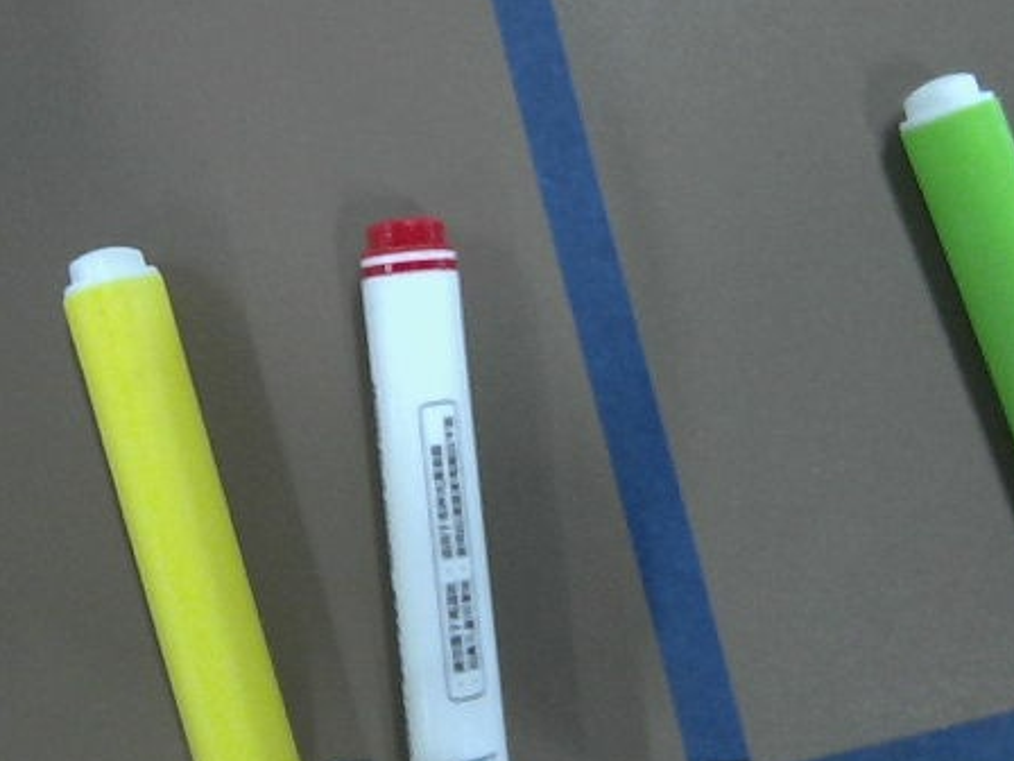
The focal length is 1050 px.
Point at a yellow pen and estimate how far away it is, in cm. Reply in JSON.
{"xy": [118, 313], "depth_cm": 16.3}
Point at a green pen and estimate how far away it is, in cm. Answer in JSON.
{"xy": [958, 143], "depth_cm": 16.5}
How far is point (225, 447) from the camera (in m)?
0.175
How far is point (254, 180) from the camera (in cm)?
17.9
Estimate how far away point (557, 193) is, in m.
0.178
